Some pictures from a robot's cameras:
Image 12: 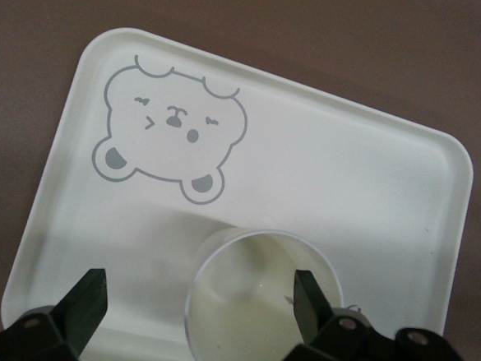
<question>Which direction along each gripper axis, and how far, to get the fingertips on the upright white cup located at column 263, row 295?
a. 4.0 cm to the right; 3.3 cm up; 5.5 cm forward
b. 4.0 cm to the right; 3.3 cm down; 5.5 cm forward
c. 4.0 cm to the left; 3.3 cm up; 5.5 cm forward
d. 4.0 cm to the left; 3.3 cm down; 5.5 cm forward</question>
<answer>b. 4.0 cm to the right; 3.3 cm down; 5.5 cm forward</answer>
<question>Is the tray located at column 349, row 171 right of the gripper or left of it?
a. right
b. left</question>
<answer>a. right</answer>
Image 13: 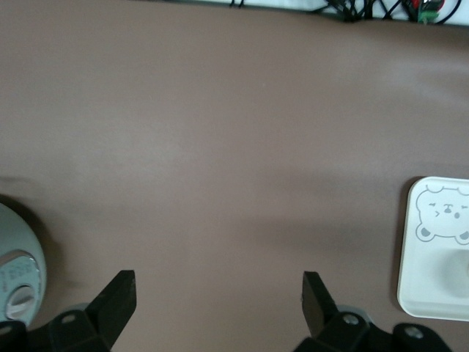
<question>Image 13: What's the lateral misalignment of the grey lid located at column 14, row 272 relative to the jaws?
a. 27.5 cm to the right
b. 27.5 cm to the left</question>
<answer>b. 27.5 cm to the left</answer>
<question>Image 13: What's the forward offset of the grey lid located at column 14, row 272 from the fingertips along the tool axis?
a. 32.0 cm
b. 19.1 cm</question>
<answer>b. 19.1 cm</answer>
